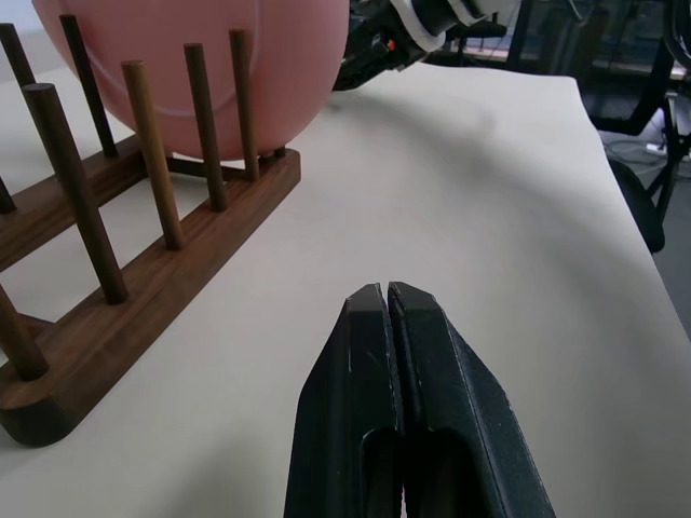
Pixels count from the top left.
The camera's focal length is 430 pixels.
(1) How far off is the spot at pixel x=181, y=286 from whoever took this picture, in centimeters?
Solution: 18.7cm or so.
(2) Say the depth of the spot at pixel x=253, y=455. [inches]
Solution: Close to 5.3in.
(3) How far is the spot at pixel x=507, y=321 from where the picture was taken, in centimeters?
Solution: I'd say 19.0cm.
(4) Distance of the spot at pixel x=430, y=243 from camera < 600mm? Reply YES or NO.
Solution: YES
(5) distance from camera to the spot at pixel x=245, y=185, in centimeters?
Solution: 24.8cm or so.
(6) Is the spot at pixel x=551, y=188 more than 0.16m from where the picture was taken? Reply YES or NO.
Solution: YES
